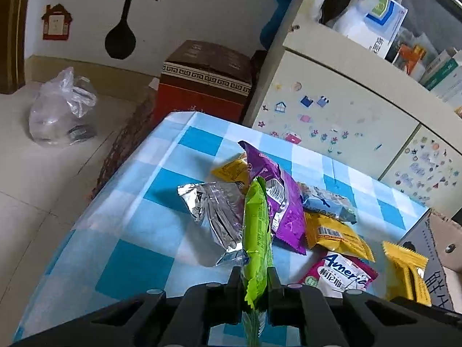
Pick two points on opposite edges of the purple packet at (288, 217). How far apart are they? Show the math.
Actual size ≈ 11.9 cm
Edges: (260, 151), (305, 254)
Apparent size = √((305 − 260)² + (254 − 151)²) = 112 px
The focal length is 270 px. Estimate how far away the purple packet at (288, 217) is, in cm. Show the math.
Distance from the camera = focal length × actual size ÷ apparent size = 270 × 11.9 ÷ 112 = 28.7 cm
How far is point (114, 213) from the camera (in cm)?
23.7
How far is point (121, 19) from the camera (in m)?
0.665
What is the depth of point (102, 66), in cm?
77.5
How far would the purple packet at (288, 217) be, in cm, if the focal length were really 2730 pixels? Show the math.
Distance from the camera = focal length × actual size ÷ apparent size = 2730 × 11.9 ÷ 112 = 290.1 cm
